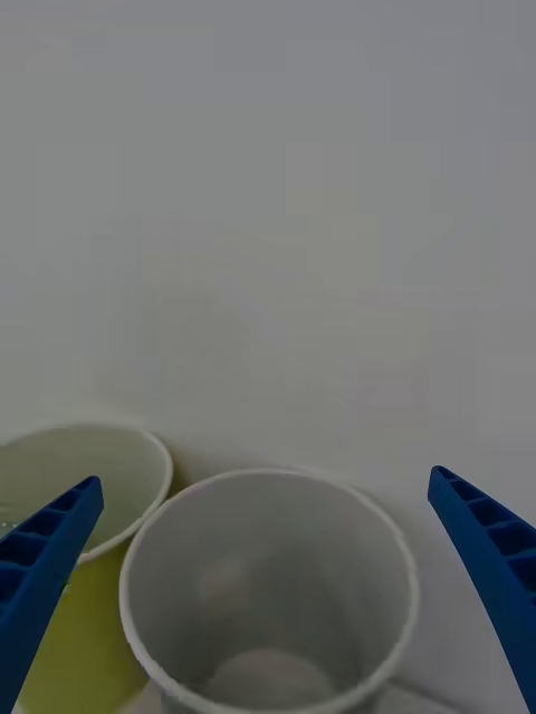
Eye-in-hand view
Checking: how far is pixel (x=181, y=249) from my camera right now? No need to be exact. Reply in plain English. I'd say 38 centimeters.
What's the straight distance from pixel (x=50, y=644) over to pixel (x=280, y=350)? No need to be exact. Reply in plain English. ~30 centimeters
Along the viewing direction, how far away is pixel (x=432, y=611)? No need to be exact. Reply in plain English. Approximately 40 centimeters.
